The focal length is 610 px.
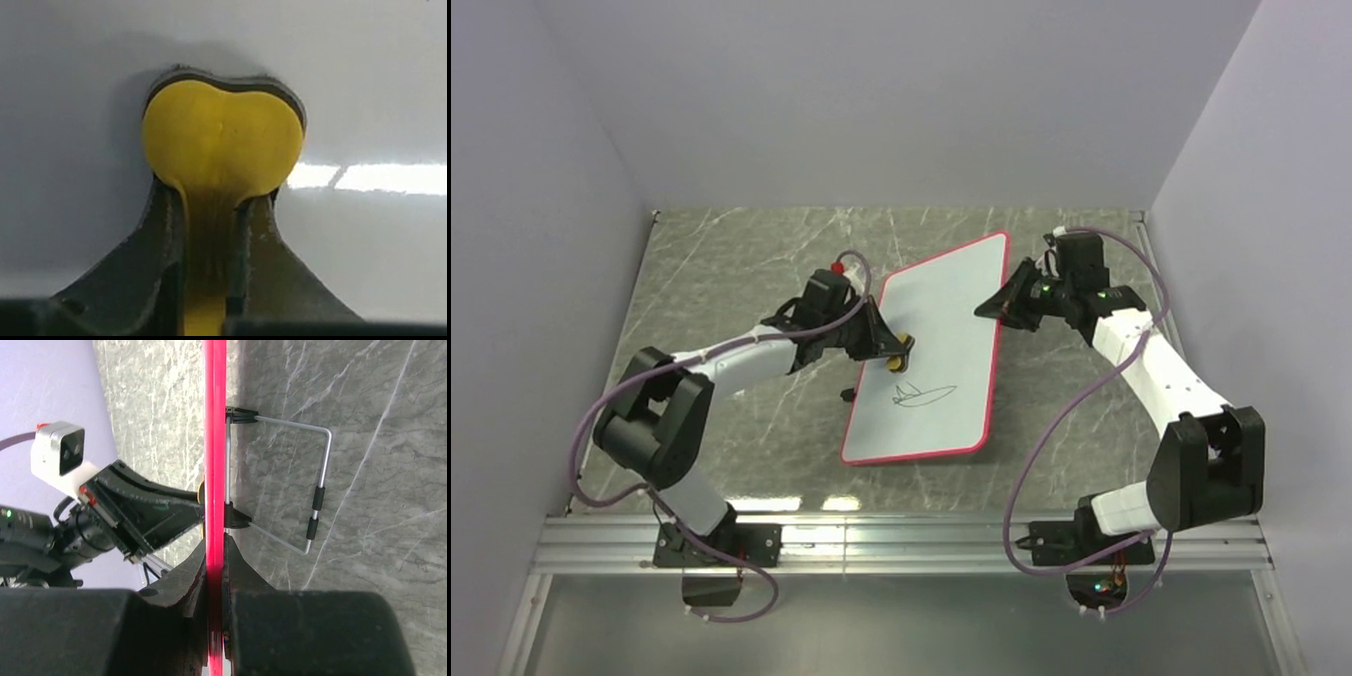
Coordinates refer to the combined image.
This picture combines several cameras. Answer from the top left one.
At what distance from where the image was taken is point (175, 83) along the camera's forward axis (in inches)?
5.15

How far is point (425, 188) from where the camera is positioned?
160 millimetres

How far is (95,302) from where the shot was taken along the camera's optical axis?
0.08 metres

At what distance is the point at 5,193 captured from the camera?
151mm

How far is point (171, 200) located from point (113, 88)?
3.4 cm

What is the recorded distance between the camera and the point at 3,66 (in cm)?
14.1

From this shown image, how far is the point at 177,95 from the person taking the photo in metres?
0.13

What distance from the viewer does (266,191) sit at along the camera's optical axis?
134 millimetres

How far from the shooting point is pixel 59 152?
0.488 ft

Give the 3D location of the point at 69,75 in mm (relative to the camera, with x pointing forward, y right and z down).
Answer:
(143, -36, -22)

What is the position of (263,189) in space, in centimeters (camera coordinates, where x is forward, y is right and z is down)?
(13.4, 0.9, 0.5)

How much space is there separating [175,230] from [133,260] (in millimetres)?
17

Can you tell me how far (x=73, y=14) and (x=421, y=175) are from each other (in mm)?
96

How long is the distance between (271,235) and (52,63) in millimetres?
67

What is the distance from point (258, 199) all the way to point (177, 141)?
0.02m

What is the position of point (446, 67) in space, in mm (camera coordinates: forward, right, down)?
(150, 56, -25)

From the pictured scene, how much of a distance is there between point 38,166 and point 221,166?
0.154 feet

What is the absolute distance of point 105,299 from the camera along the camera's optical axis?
0.08 m
